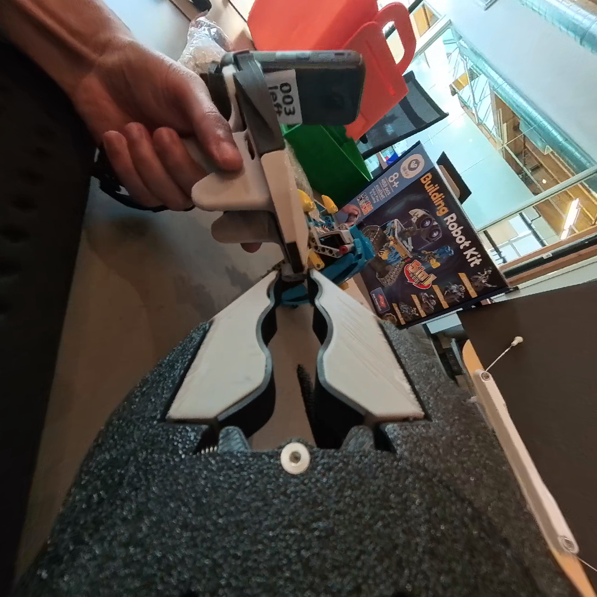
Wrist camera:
> Could you estimate how far the spot at (247, 283) is from the camera? Answer in cm.
28.2 centimeters.
> Determine the distance from the spot at (15, 370) to the spot at (182, 381). Answer in cm.
10.3 centimeters.
> Range to the spot at (520, 298)? Answer in cm.
43.4 centimeters.
> Looking at this photo, would you say the spot at (259, 268) is nearer to the camera than the spot at (596, 80)? Return a boolean.
True
> farther from camera: the spot at (109, 396) or the spot at (182, 381)?
The spot at (109, 396).
> How far off is the spot at (15, 370) from whoever took this picture? Answer in cm.
11.3 centimeters.
> Distance of the spot at (520, 298) relative to the spot at (247, 283)? Answer in cm.
46.7 centimeters.
